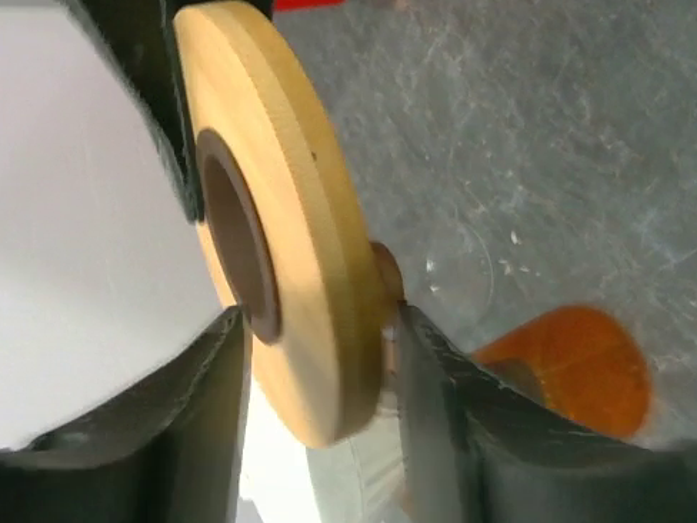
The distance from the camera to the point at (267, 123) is 12.1cm.
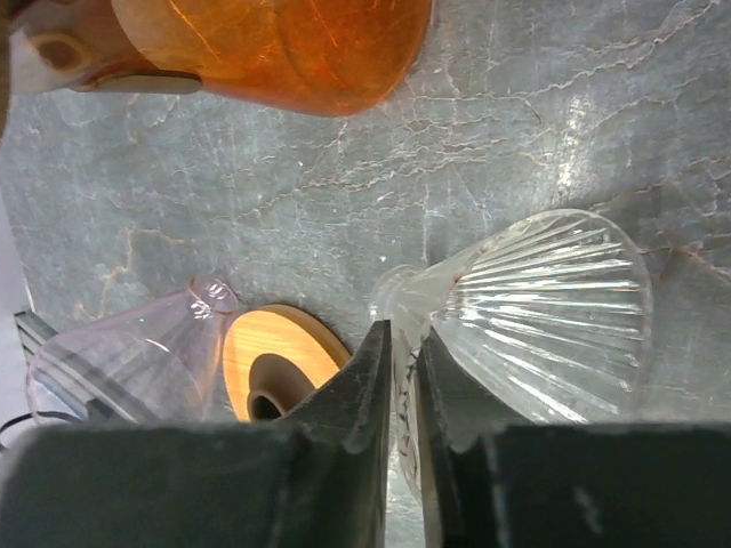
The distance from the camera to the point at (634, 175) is 14.5cm.
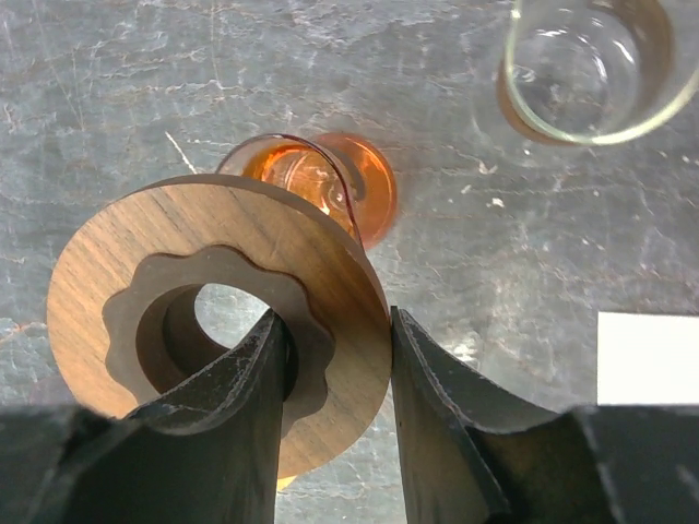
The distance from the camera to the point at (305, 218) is 11.8cm.
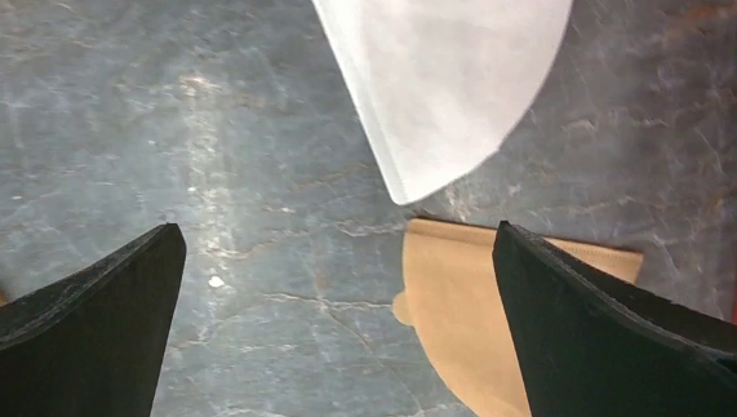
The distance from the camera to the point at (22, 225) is 28.5cm.
